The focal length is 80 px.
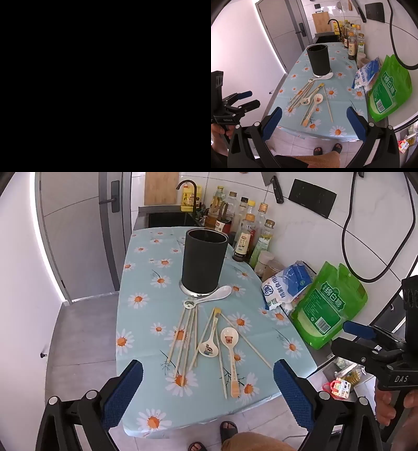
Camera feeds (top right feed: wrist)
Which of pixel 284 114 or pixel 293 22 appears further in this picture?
pixel 293 22

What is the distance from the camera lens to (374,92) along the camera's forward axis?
235mm

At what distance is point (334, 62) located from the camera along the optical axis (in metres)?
0.52

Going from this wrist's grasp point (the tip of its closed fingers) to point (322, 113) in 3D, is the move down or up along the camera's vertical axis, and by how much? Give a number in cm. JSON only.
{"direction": "down", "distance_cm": 7.6}

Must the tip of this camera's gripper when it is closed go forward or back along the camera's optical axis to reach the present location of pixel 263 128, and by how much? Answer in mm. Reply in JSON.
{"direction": "back", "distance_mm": 68}

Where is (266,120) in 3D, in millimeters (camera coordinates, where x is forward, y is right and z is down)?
(73, -54, 40)

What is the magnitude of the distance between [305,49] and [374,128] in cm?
88.3

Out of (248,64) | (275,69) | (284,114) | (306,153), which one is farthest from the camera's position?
(275,69)

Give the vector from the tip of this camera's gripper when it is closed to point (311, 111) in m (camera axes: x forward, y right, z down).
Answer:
(0.185, -0.011, 0.067)

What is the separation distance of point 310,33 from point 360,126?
146.9cm

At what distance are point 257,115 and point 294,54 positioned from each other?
1499 millimetres

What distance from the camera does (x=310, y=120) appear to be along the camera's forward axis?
299 millimetres

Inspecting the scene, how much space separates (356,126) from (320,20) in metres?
1.38

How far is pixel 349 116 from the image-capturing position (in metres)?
0.10

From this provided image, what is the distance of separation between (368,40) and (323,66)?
1.054ft

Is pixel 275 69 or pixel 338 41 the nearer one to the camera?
pixel 338 41

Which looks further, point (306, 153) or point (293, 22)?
point (293, 22)

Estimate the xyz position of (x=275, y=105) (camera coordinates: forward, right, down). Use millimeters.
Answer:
(390, -205, 106)

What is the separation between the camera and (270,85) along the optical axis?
5.280ft

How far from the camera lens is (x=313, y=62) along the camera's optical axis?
386 mm

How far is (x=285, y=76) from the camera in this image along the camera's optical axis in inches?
80.81

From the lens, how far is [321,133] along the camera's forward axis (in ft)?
0.83

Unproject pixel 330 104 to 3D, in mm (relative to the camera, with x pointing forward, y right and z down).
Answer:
(325, 74, 81)

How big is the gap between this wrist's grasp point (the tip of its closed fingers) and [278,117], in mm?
60

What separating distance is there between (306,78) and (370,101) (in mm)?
365

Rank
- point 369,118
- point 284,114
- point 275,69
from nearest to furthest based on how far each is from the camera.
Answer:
point 369,118
point 284,114
point 275,69

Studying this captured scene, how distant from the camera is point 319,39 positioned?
1089mm
